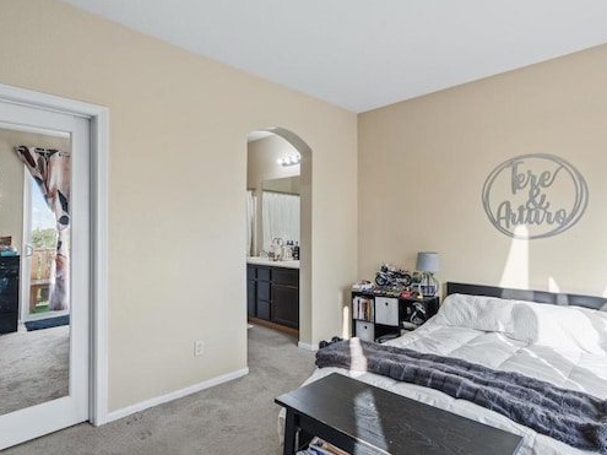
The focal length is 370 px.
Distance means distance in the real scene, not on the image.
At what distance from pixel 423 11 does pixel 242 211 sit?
2.16m

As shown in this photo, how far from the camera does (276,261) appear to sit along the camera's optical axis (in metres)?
5.23

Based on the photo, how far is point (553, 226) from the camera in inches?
118

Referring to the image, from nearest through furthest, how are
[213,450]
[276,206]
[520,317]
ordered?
[213,450], [520,317], [276,206]

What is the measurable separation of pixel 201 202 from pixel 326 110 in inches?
74.0

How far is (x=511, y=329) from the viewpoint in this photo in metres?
2.78

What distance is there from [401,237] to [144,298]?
2.61 metres

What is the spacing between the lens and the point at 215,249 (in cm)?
332

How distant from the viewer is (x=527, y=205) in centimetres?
315

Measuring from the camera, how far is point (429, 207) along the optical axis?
12.7 ft

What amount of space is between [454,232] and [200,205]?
2418mm

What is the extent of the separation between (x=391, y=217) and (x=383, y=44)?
6.26ft

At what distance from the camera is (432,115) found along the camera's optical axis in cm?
385

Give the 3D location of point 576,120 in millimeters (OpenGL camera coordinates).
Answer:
(2240, 875, -2878)

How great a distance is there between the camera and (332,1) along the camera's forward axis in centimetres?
239

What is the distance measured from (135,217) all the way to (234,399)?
1.59m

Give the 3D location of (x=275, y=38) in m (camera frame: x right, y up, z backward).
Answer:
(-0.21, 1.44, -2.88)

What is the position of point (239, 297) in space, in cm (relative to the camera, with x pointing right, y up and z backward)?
(-57, -64, -350)

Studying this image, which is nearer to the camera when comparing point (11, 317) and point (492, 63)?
point (11, 317)

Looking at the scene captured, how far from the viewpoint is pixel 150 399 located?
2928 mm

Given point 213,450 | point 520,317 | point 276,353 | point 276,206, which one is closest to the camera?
point 213,450

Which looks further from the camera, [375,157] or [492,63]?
[375,157]

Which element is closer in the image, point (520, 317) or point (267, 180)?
point (520, 317)
